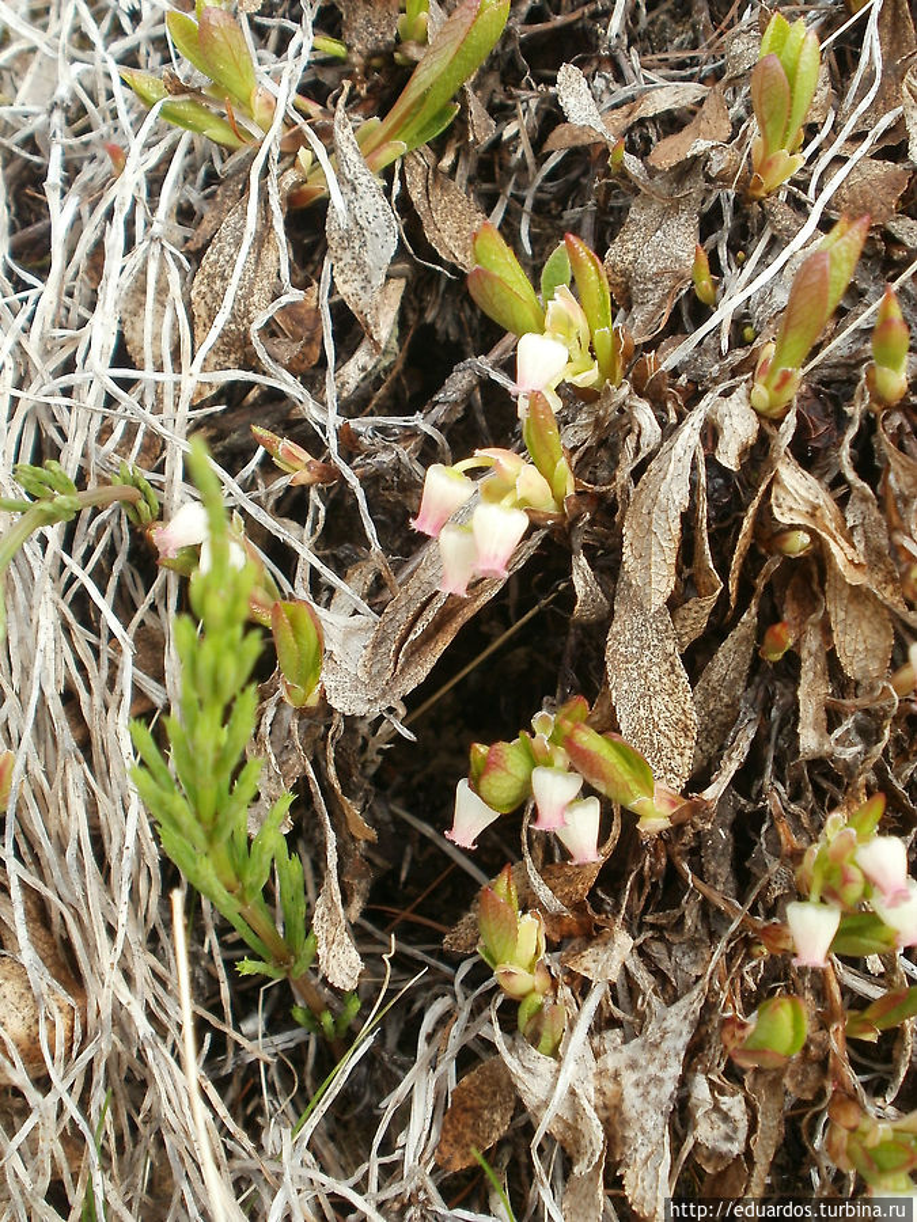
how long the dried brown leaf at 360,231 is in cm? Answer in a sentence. The length of the dried brown leaf at 360,231 is about 2cm.
